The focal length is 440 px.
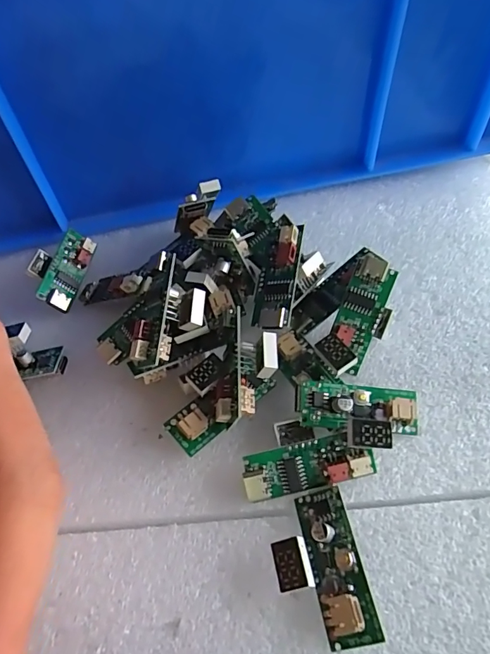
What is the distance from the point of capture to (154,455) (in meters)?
0.14

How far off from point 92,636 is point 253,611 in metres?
0.04

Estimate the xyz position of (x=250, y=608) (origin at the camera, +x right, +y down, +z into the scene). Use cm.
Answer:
(0.1, 7.5, 11.4)

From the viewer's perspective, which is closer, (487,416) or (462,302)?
(487,416)

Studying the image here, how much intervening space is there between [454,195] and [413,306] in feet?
0.23

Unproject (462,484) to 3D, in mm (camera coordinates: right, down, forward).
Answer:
(64, 46, 130)

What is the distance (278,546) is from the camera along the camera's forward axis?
0.12 meters

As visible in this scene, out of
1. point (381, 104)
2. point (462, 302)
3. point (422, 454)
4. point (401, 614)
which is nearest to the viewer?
point (401, 614)

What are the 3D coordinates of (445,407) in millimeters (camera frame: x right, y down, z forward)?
(66, 27, 147)

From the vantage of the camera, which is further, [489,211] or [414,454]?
[489,211]

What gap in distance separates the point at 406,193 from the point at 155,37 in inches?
4.99

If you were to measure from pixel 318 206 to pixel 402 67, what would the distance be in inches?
2.99

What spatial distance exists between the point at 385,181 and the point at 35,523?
20.0 centimetres

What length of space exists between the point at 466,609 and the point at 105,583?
0.314ft

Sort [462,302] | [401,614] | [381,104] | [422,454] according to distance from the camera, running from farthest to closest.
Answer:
[381,104] → [462,302] → [422,454] → [401,614]

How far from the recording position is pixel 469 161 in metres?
0.22

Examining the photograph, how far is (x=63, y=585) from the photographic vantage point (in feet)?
0.39

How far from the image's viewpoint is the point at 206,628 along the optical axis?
11.2 cm

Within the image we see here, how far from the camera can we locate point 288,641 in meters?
0.11

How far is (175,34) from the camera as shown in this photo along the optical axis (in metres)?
0.18

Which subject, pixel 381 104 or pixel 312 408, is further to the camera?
pixel 381 104

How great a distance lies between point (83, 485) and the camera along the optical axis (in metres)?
0.14

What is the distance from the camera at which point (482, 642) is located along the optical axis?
108mm
